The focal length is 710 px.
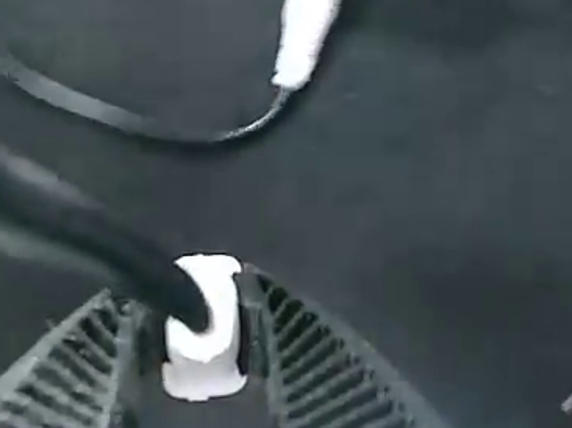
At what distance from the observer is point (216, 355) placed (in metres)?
0.118

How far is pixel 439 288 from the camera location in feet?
0.640

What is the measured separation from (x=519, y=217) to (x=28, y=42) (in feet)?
0.498

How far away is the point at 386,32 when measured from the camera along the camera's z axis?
205mm

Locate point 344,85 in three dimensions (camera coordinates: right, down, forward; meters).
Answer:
(0.017, -0.037, 0.204)

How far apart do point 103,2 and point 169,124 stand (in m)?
0.044

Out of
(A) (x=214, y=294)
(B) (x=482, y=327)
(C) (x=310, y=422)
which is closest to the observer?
(C) (x=310, y=422)

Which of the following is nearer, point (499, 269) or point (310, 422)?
point (310, 422)

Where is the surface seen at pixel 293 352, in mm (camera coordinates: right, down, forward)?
(1, 21, 107)

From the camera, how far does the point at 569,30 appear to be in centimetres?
20.1

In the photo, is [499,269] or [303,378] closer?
[303,378]

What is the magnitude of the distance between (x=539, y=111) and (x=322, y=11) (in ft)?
0.216

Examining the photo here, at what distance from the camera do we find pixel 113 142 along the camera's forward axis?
0.677ft

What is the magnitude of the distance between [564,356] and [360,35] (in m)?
0.103

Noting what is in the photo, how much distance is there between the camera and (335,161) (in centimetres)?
20.1

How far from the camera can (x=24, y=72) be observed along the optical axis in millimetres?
211

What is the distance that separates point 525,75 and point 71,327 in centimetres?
14.7

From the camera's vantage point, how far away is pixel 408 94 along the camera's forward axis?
7.95 inches

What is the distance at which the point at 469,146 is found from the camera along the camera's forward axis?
0.199m

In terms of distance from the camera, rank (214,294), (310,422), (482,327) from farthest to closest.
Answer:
(482,327)
(214,294)
(310,422)

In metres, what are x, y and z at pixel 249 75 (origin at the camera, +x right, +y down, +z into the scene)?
(-0.011, -0.040, 0.206)

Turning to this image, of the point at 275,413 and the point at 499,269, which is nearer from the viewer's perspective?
the point at 275,413

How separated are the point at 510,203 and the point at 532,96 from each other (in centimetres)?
3.1
